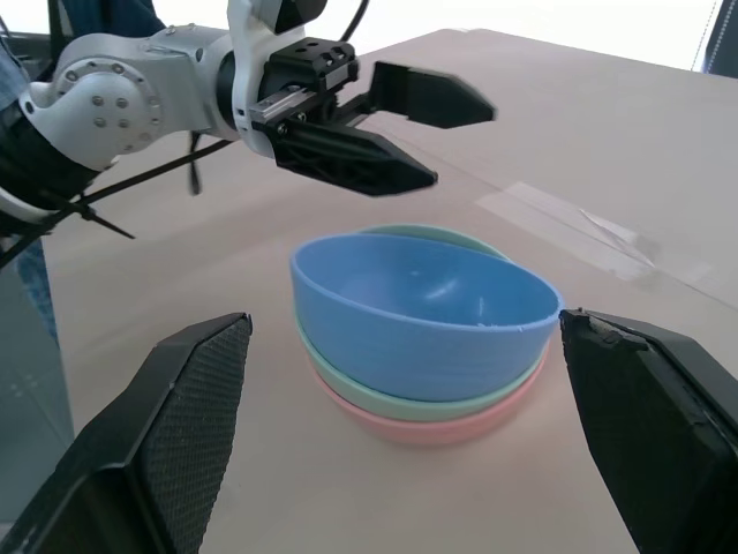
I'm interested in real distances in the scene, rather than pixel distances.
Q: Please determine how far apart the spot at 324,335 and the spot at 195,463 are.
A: Roughly 14.5 cm in a straight line.
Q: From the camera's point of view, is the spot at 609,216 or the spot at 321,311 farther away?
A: Looks like the spot at 609,216.
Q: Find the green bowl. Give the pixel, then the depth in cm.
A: 393,399, 21.2 cm
